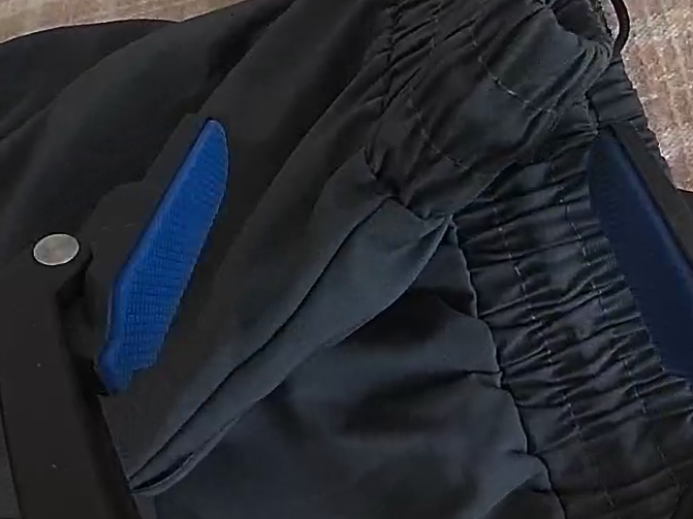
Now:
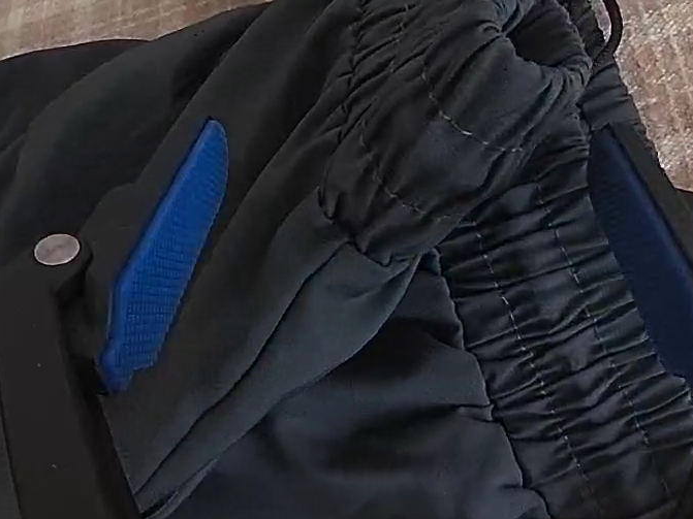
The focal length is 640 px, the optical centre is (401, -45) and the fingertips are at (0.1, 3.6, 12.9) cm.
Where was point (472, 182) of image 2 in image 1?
[512, 139]
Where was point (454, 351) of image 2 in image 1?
[468, 319]
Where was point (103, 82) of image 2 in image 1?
[129, 60]
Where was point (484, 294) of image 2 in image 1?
[498, 265]
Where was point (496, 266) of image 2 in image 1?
[510, 239]
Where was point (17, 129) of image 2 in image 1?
[37, 104]
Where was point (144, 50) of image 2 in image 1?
[171, 31]
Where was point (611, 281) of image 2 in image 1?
[615, 256]
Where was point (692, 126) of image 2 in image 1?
[690, 120]
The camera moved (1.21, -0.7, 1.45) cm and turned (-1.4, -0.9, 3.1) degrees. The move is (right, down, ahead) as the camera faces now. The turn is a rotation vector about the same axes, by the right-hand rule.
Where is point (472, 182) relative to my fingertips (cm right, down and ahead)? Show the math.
In image 1: (512, 139)
Lens distortion: small
With the camera's turn undone = (512, 139) rotated by (1.4, 0.9, -3.1) degrees = (531, 116)
Disparity in y = 116 − 182 = -66 px
Pixels from centre = 116 − (-45) = 161 px
Depth = (focal length × move down − pixels from centre × move ahead) / disparity = (640 × (-0.7) − 161 × 1.45) / (-66) = (-448 − 233.45) / (-66) = -681.45 / (-66) = 10.3 cm
Right of the camera ≈ 1.2 cm
Down from the camera ≈ 3.8 cm
From the fingertips = (right, down, depth) − fingertips = (1.2, 3.8, 10.3) − (0.1, 3.6, 12.9) = (1.1, 0.2, -2.6) cm
Would closing now pinch that exact spot? maybe
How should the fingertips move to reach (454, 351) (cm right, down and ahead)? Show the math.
In image 1: (468, 319)
Lens distortion: too large to triangulate
Depth by eye ≈ 13.8 cm
Right of the camera ≈ 1.3 cm
Down from the camera ≈ 9.9 cm
From the fingertips = (right, down, depth) − fingertips = (1.3, 9.9, 13.8) − (0.1, 3.6, 12.9) = (1.2, 6.3, 0.9) cm
Would closing now pinch that exact spot? no
